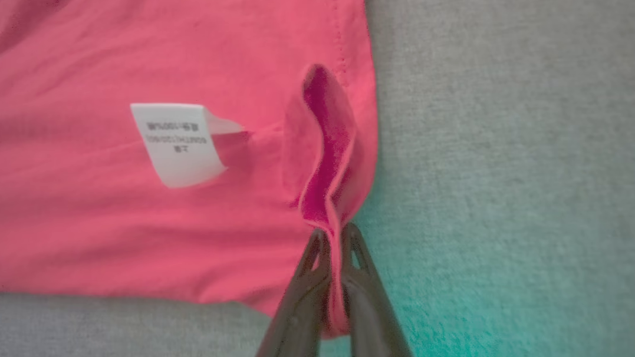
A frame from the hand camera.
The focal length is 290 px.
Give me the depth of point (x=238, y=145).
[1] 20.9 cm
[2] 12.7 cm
[2] 12.7 cm

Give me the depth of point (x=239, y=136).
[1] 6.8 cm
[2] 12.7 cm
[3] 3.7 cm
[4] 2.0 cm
[2] 12.7 cm

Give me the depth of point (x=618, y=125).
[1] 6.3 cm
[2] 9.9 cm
[2] 9.9 cm

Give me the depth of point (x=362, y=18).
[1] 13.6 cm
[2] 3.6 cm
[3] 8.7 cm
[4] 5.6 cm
[1] 13.6 cm

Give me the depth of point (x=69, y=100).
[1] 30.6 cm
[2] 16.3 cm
[2] 16.3 cm

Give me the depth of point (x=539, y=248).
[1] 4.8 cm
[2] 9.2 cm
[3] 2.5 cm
[2] 9.2 cm

